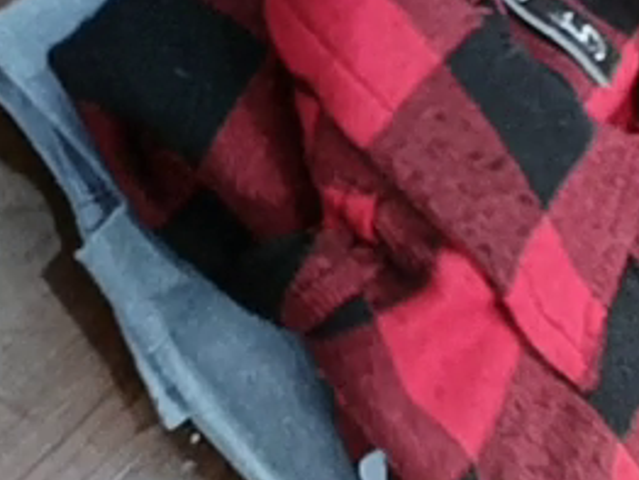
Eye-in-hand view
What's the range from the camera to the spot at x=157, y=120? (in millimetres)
~139 mm.

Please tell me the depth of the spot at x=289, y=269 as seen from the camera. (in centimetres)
~13.3 cm.

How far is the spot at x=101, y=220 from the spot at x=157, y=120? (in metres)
~0.031 m.

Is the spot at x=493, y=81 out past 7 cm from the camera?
Yes.

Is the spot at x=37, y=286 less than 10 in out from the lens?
Yes.

